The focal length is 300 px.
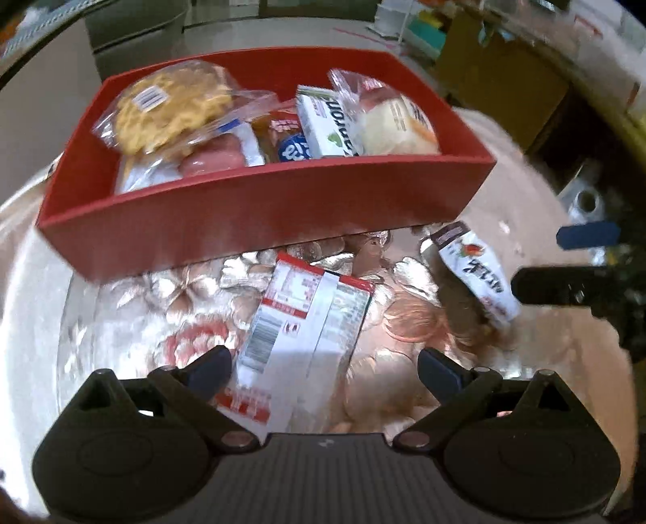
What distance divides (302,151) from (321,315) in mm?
116

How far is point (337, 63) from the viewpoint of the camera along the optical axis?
242 mm

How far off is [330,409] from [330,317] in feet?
0.168

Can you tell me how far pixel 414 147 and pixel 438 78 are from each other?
0.786 meters

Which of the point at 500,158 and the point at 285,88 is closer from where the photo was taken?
the point at 285,88

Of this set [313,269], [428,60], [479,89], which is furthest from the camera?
[428,60]

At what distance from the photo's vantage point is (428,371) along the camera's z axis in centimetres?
12.2

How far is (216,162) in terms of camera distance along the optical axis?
165 mm

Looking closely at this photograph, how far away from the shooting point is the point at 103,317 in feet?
0.498

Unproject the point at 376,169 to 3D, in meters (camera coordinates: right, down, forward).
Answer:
(0.027, -0.058, 0.149)

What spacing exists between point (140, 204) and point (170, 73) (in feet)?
0.372

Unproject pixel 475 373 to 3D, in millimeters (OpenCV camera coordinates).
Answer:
(55, 34, 96)

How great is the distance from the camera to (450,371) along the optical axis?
0.105 m

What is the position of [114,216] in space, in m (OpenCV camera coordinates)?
(-0.101, -0.031, 0.116)

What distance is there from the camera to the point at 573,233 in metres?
0.159

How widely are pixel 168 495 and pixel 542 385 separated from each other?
10.3cm

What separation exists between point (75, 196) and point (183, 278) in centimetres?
9.4

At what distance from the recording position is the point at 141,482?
1.55 inches

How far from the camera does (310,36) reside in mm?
1014

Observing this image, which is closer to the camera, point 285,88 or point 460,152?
point 460,152

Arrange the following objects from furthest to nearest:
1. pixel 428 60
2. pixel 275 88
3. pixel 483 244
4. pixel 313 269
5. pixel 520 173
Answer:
pixel 428 60
pixel 520 173
pixel 275 88
pixel 483 244
pixel 313 269

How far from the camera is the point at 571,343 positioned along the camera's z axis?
0.195 meters
